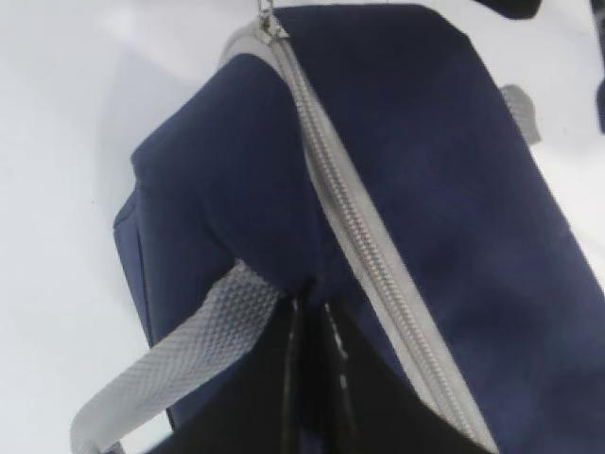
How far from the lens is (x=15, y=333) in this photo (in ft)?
0.948

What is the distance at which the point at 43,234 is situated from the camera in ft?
0.977

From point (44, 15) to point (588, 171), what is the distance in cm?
41.9

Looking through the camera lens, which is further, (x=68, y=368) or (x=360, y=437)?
(x=68, y=368)

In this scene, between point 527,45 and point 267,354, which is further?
point 527,45

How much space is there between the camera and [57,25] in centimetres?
29.1

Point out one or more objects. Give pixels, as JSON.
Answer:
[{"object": "grey handle", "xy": [189, 355]}]

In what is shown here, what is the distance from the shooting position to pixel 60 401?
0.289m

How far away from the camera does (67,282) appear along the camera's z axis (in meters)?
0.298

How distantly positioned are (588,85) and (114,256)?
405 mm

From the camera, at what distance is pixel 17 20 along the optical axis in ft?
0.935

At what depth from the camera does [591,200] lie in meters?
0.387

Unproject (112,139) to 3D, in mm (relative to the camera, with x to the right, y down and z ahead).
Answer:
(-121, -46, 299)

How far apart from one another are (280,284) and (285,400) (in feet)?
0.129

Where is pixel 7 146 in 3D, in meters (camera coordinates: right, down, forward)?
(-0.182, -0.040, 0.288)

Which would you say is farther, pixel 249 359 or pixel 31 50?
pixel 31 50

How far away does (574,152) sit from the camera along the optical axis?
0.390m

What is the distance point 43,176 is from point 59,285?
6.9 cm
